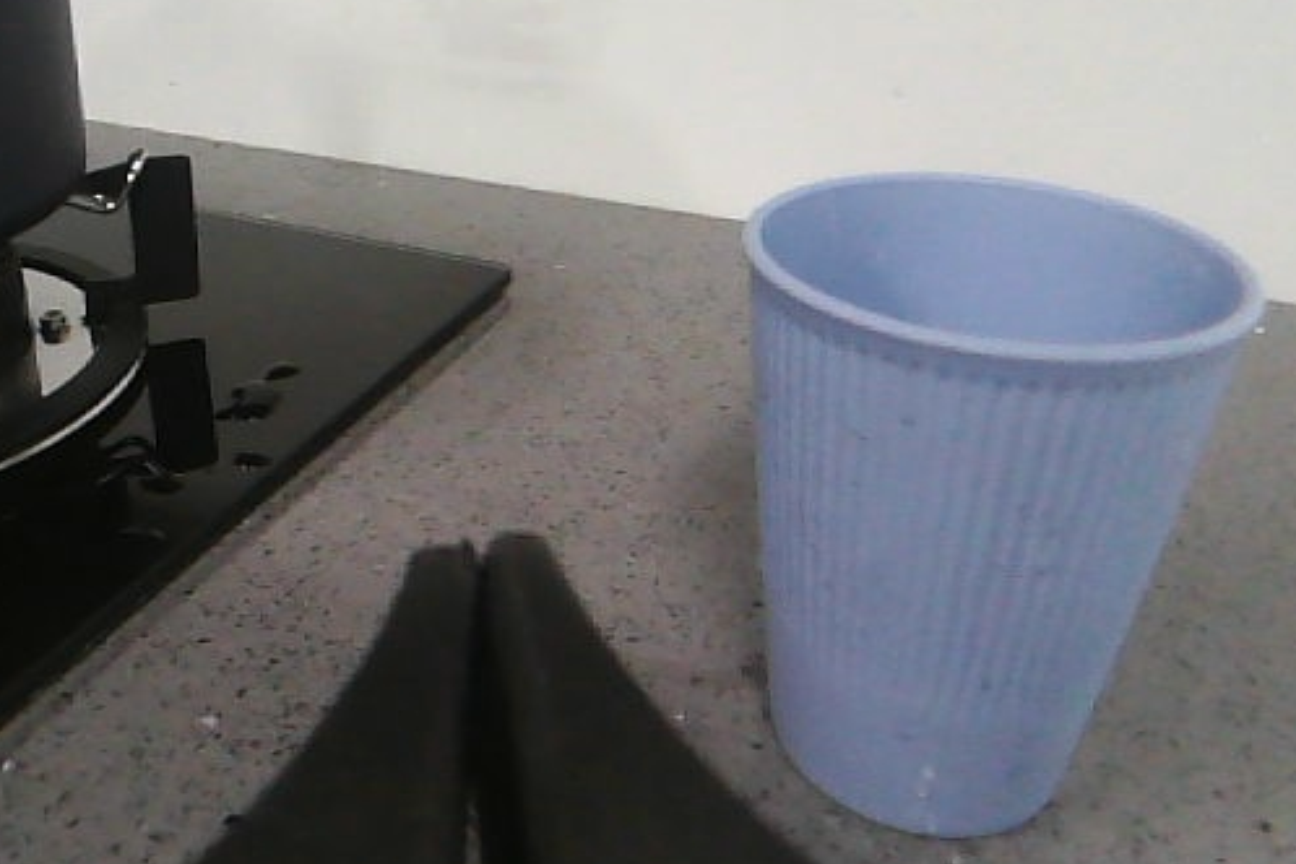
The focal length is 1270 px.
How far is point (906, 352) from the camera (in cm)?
19.1
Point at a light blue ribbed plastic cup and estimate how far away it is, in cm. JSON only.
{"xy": [992, 360], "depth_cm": 18.5}
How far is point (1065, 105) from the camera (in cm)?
46.8
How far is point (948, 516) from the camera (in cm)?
20.0
